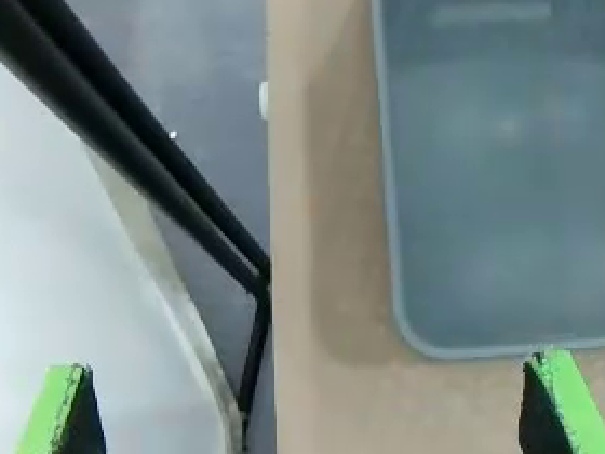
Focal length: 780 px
From where the picture was taken, the spot at column 145, row 94 is about 4.8 feet away.
The camera sees the spot at column 558, row 197 at a depth of 1.6 feet.
The distance from the camera to the spot at column 269, row 405 is 4.3 feet.
The distance of the spot at column 195, row 258 from the spot at column 102, row 202 is about 0.7 feet.
A string stretched from the spot at column 269, row 405 to the spot at column 558, row 197 would measure 3.1 feet.
